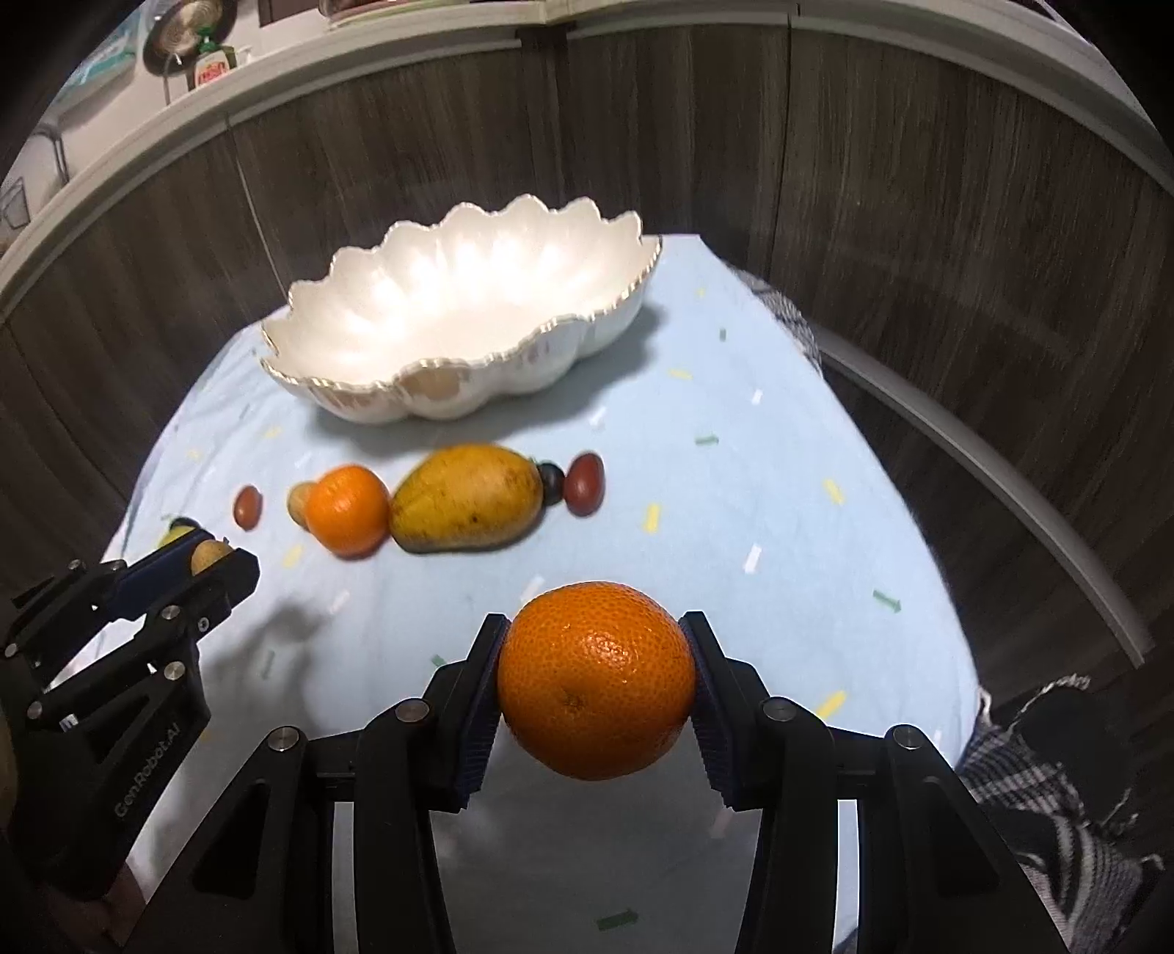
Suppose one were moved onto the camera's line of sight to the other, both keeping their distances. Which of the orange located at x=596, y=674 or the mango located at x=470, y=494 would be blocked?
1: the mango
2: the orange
1
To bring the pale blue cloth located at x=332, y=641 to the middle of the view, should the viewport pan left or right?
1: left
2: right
1
